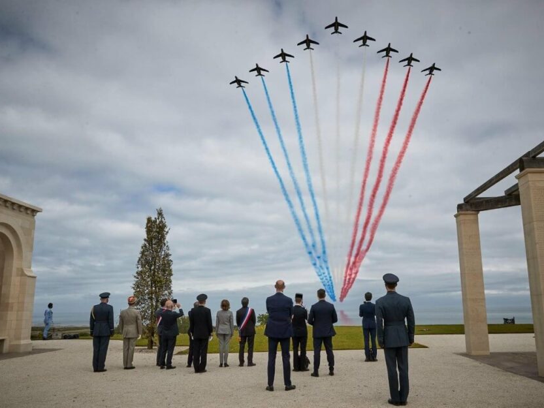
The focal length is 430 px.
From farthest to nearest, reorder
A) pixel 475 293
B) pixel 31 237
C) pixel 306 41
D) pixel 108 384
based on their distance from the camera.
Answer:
1. pixel 306 41
2. pixel 31 237
3. pixel 475 293
4. pixel 108 384

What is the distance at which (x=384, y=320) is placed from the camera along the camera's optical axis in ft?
27.5

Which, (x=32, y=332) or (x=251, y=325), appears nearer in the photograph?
(x=251, y=325)

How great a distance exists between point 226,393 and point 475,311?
11.2 meters

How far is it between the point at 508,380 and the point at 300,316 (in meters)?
5.28

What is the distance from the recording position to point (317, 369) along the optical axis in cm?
1121

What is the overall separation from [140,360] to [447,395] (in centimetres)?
1113

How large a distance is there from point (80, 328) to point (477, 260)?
46.0m

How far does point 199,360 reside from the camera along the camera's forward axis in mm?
12684

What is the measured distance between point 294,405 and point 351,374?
13.8 ft

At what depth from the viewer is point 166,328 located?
44.5 feet

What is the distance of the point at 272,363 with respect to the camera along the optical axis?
9.35m

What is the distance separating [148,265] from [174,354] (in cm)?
440

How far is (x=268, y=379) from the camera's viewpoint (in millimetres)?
9321

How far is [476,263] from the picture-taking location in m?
16.7

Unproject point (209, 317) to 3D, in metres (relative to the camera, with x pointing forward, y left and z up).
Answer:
(12.93, 1.92, -3.46)

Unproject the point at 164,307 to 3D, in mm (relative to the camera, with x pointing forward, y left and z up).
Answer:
(14035, 3579, -3446)

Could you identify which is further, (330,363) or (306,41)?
(306,41)

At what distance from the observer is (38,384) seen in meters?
10.2

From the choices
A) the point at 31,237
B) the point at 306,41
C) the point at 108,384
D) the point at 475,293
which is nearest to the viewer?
the point at 108,384

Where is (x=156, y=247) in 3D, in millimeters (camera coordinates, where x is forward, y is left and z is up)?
(19712, 5394, -2042)

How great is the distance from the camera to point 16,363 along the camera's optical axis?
1460 cm

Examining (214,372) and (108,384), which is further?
(214,372)
